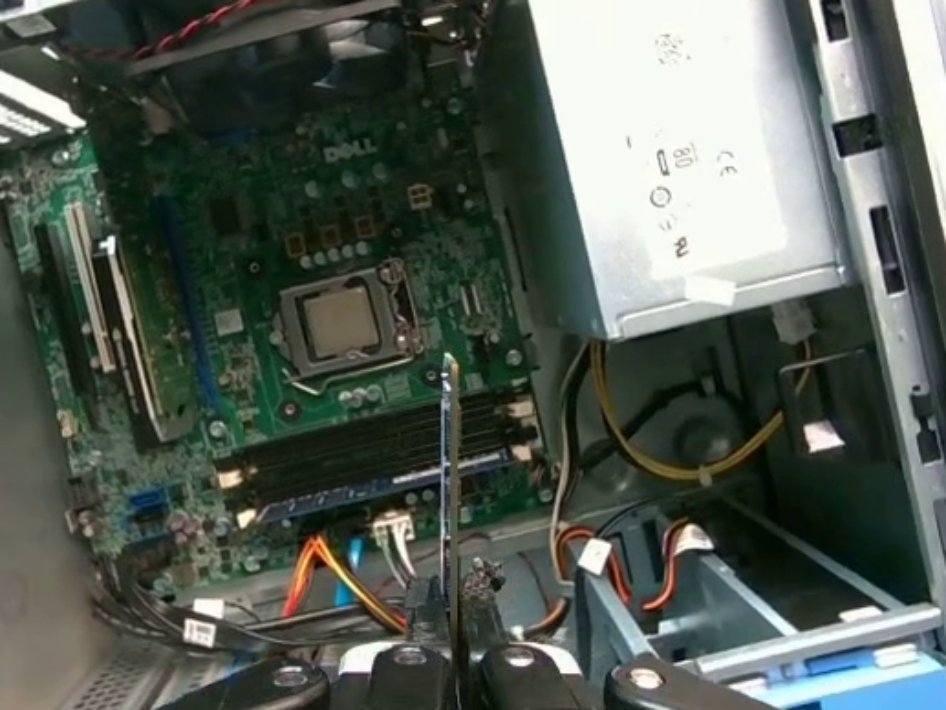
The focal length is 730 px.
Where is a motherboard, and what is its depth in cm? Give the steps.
Position in the image: (253, 301)
Endpoints: (45, 363), (506, 261)
Apparent span = √((506 − 45)² + (363 − 261)²) = 472 px
Physical span ≈ 24.4 cm
Depth = focal length × physical span ÷ apparent span = 730 × 24.4 ÷ 472 = 37.7 cm
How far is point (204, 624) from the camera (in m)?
0.307
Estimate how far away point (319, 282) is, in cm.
36.8
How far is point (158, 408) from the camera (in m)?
0.303
